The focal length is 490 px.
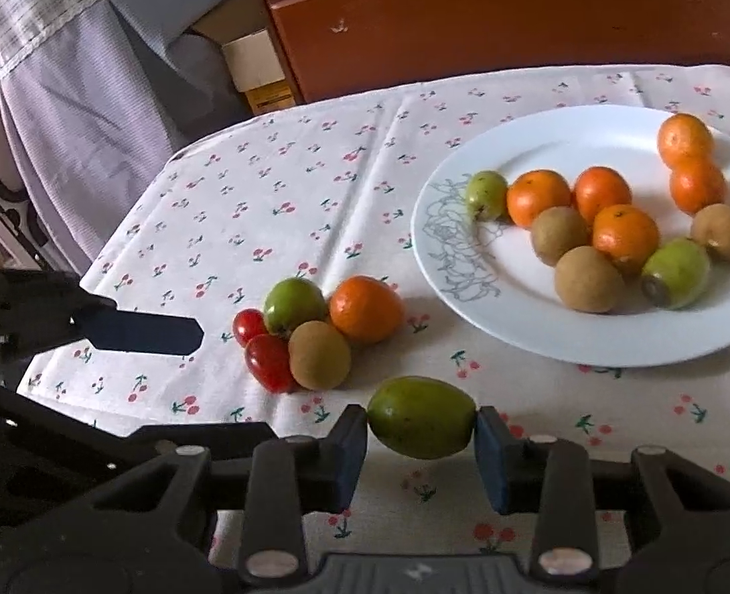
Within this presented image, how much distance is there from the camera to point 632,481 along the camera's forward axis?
0.250 feet

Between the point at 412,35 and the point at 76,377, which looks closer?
the point at 76,377

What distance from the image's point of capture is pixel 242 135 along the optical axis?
45.3 centimetres

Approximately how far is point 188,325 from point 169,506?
16.8 cm

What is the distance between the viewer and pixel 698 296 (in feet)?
0.582

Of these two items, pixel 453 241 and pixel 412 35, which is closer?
pixel 453 241

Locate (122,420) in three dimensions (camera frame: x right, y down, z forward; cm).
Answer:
(-13.5, 6.7, 24.7)

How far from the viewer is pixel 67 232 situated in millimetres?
706

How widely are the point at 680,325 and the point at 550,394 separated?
61 mm

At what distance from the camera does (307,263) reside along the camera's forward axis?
288 mm

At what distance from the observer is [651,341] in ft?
0.554

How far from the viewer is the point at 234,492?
0.289 ft

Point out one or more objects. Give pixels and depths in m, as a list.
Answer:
- cherry-print tablecloth (305,145): 0.400 m
- green fruit (422,418): 0.137 m

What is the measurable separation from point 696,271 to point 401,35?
1.050 ft

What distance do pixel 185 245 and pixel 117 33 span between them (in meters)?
0.369

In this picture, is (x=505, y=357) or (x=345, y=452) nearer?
(x=345, y=452)

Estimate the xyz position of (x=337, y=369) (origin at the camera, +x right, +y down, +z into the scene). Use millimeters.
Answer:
(-12, 31, 211)

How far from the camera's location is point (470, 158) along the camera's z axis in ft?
0.952
